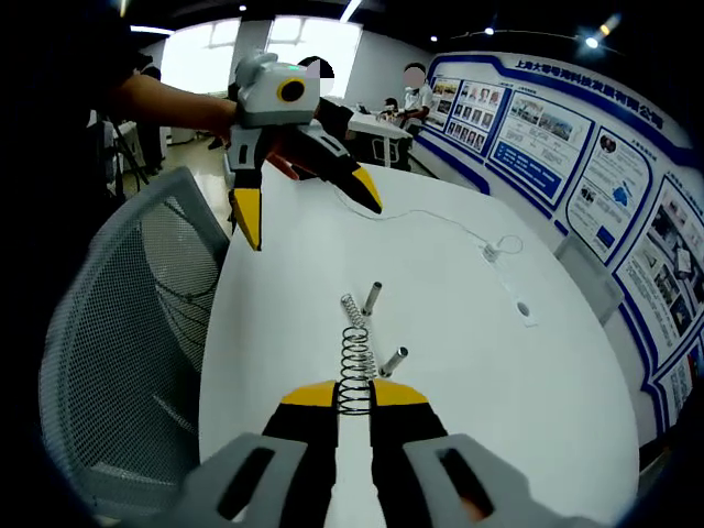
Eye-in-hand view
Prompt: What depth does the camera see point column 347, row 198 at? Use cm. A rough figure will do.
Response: about 57 cm

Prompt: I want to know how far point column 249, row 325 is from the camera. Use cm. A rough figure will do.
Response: about 27 cm

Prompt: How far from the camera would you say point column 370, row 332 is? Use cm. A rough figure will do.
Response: about 31 cm

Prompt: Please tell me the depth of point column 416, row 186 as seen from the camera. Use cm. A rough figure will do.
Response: about 78 cm

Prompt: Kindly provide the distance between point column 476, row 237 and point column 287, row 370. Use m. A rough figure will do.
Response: about 0.61 m

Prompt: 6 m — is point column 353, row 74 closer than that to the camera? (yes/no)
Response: yes

